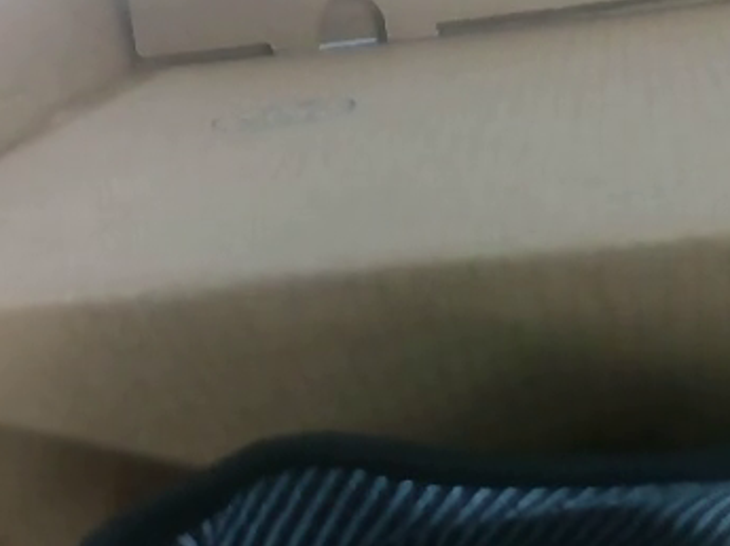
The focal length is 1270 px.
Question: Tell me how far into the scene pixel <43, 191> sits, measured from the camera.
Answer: 24.1 centimeters

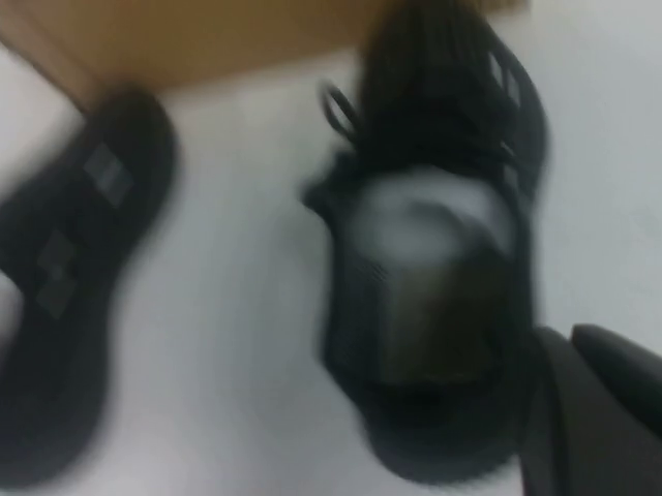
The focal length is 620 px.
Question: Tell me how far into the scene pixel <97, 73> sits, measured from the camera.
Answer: 44.5 centimeters

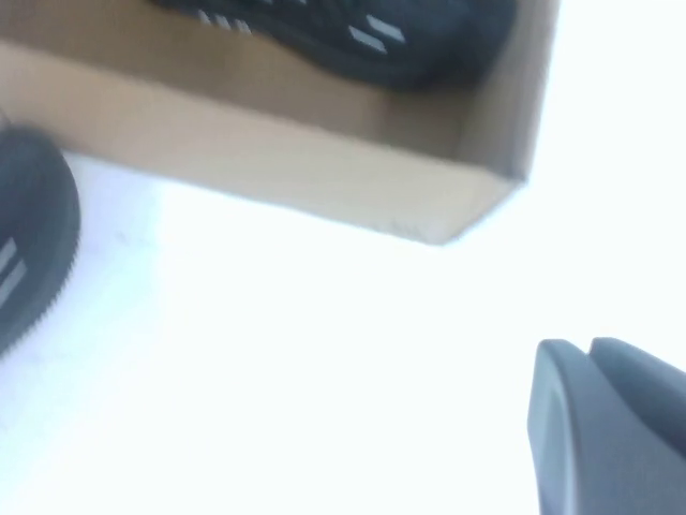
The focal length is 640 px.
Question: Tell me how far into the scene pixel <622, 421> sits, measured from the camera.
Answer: 8.7 centimeters

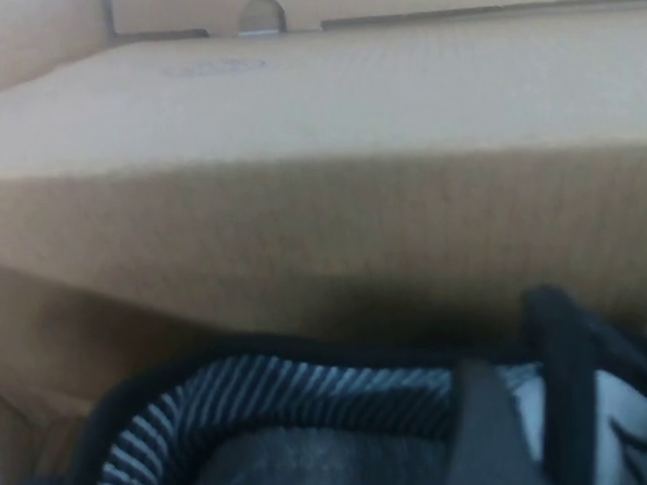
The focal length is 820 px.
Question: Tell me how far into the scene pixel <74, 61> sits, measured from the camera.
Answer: 31.2 centimeters

